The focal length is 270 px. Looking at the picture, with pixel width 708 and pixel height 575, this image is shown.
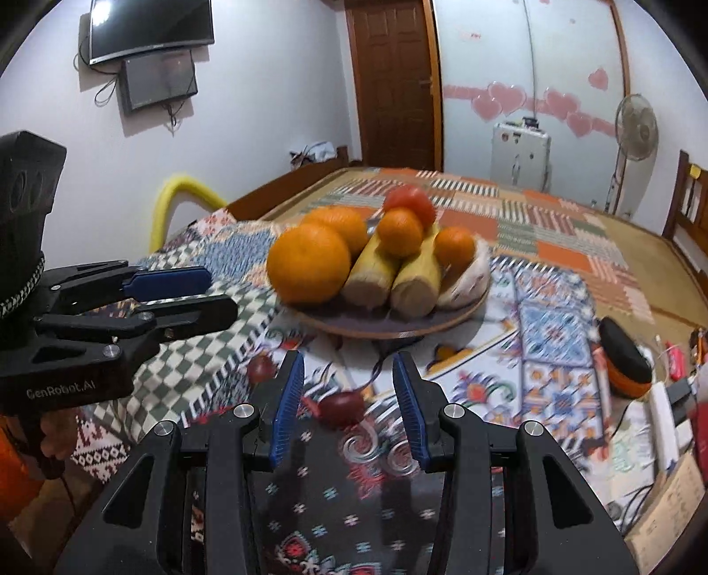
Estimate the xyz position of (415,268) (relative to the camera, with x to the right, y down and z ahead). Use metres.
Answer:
(0.050, -0.018, 0.194)

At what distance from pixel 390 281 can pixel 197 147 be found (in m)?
1.480

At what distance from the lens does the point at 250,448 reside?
2.52 inches

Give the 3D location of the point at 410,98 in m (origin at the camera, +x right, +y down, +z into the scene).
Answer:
(0.611, -1.845, 2.064)

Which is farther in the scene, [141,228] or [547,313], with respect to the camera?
[141,228]

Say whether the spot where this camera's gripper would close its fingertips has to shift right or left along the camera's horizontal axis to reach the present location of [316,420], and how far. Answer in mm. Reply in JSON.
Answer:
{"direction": "left", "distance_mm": 19}

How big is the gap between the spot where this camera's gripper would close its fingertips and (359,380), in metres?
0.052

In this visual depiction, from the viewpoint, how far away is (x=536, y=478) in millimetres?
44

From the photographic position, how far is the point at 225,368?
0.632 feet

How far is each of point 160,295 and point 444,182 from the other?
1.171 meters

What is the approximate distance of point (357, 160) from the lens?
9.048 feet

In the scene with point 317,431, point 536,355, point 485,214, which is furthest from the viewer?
point 485,214

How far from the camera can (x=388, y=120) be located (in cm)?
231.0

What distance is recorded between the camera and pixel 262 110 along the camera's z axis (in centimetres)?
146.6

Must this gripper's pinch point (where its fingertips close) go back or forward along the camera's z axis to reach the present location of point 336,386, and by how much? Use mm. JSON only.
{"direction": "forward", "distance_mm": 45}

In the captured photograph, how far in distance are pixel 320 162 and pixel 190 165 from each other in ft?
2.292

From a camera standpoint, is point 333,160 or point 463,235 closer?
point 463,235

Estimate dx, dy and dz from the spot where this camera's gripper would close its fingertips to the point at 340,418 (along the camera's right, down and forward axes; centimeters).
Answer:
(-0.4, 3.5, 1.6)

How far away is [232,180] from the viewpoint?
145.0 centimetres

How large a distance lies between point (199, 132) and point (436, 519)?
1.653 metres

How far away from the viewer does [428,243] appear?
0.731ft

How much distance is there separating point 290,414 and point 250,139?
5.986ft

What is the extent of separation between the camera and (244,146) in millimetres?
1442

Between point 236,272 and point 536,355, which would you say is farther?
point 236,272

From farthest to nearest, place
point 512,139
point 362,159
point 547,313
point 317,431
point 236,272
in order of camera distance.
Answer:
point 362,159, point 512,139, point 236,272, point 547,313, point 317,431

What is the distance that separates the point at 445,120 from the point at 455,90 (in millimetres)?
262

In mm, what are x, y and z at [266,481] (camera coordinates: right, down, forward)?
(-44, 105, 122)
